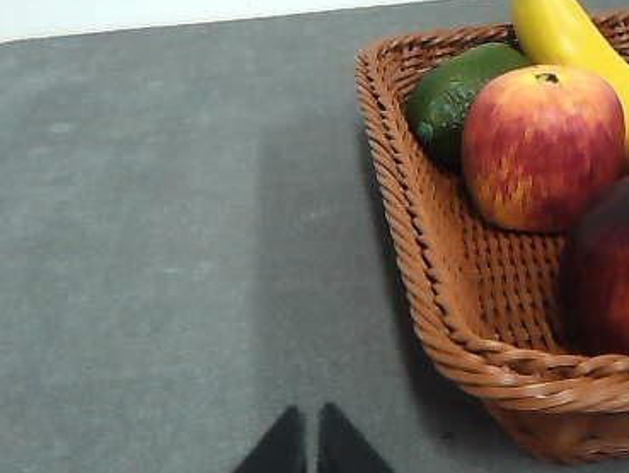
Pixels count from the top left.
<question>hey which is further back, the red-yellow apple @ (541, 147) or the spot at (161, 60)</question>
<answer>The spot at (161, 60).</answer>
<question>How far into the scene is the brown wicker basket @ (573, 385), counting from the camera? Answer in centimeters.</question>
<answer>About 20.7 centimeters.</answer>
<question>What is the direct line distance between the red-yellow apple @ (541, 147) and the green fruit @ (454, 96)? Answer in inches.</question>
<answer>About 2.9 inches.</answer>
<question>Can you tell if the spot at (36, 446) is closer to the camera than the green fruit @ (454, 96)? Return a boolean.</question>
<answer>True</answer>
